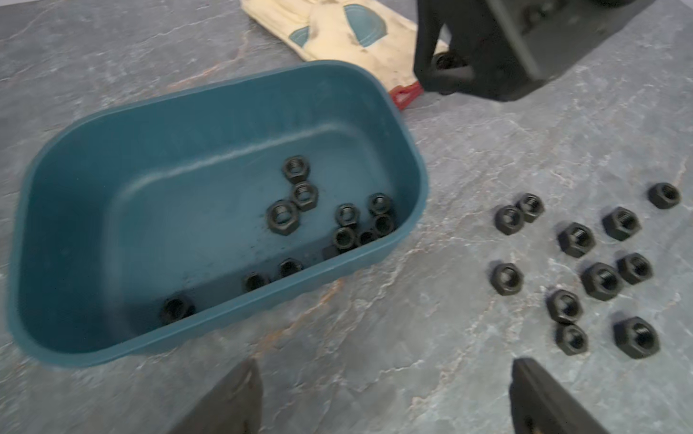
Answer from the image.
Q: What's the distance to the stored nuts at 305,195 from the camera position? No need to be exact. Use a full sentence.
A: The range from the camera to the stored nuts at 305,195 is 28 centimeters.
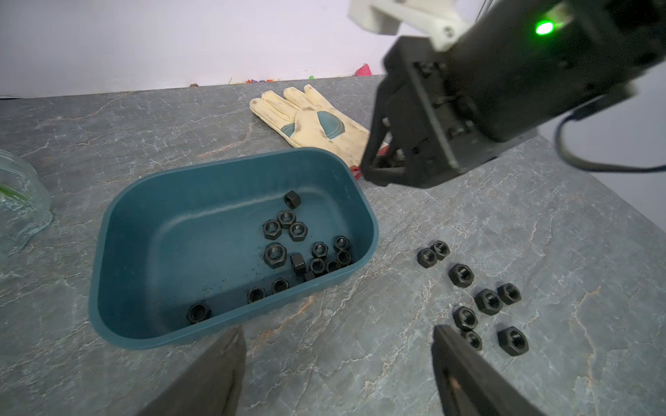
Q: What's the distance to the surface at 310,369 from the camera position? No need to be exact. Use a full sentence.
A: The range from the camera to the surface at 310,369 is 22 centimeters.
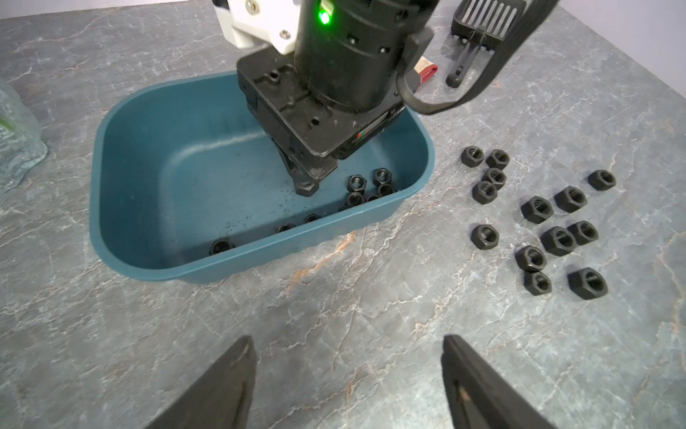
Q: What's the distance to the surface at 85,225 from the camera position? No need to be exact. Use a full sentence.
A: The range from the camera to the surface at 85,225 is 21 centimeters.
